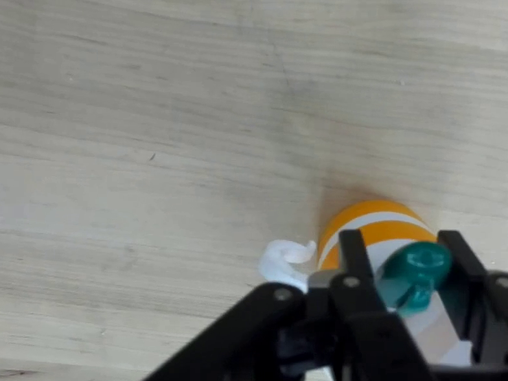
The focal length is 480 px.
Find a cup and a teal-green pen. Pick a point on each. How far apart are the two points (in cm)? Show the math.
Cup: at (381, 229), depth ≈ 22.0 cm
Teal-green pen: at (422, 258), depth ≈ 15.7 cm
Difference in the image plane ≈ 0.9 cm
Depth difference = 22.0 - 15.7 = 6.3 cm
Total distance = √(difference in the image plane² + depth difference²) = √(0.9² + 6.3²) = 6.4 cm
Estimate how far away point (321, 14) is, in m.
0.227
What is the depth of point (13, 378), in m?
0.292
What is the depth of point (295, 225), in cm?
26.4
